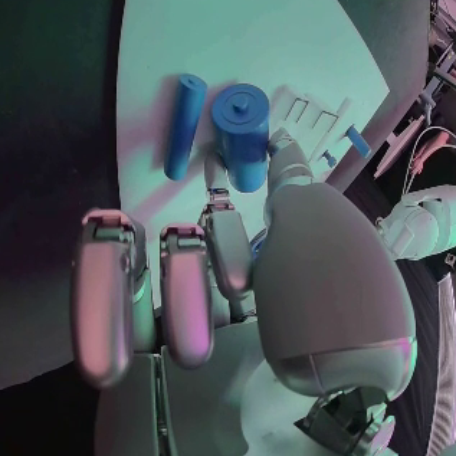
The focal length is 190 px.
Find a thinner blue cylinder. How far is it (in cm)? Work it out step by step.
Pixel: (183, 124)
Edge pixels: (175, 180), (194, 77)
Apparent size = sqrt((194 - 175)^2 + (180 - 77)^2) = 105 px
Real size ≈ 5.1 cm
Depth = focal length * real size / apparent size = 190 * 5.1 / 105 = 9.2 cm
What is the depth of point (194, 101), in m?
0.085
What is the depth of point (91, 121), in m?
0.070
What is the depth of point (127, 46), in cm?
6.0
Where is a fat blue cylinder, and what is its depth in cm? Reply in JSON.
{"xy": [243, 133], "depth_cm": 10.2}
